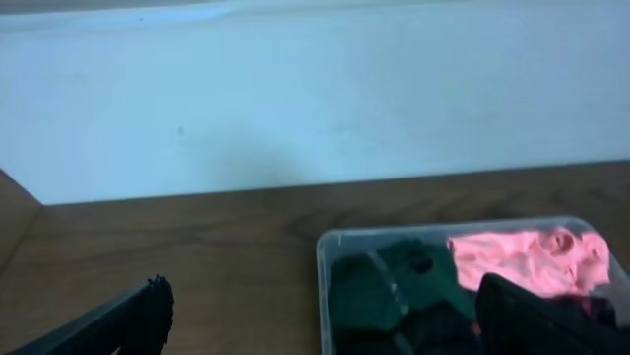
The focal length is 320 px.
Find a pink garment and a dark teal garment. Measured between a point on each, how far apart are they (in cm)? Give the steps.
Pink garment: pixel (554, 262), depth ≈ 42.2 cm
Dark teal garment: pixel (390, 281), depth ≈ 41.5 cm
Difference in the image plane ≈ 22.3 cm
Depth difference = 42.2 − 41.5 = 0.7 cm
Distance = √(difference in the image plane² + depth difference²) = √(22.3² + 0.7²) = 22.3 cm
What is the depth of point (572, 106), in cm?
57.8
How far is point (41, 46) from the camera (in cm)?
42.8
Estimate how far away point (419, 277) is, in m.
0.396
